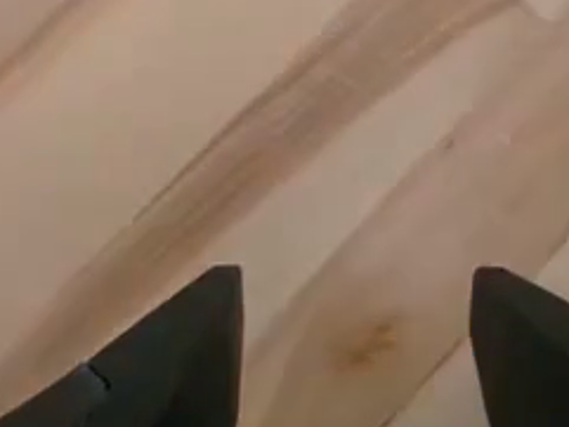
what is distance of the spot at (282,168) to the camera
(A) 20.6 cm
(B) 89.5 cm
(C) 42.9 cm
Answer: A
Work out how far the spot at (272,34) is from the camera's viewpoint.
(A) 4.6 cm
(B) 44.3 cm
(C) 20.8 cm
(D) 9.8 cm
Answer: C
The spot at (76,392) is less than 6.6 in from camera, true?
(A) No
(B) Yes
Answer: B
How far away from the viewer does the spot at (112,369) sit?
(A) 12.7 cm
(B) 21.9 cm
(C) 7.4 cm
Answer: C
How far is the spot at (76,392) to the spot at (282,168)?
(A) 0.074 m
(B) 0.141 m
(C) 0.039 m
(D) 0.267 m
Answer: B
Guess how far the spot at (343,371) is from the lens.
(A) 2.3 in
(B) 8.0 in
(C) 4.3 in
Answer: B
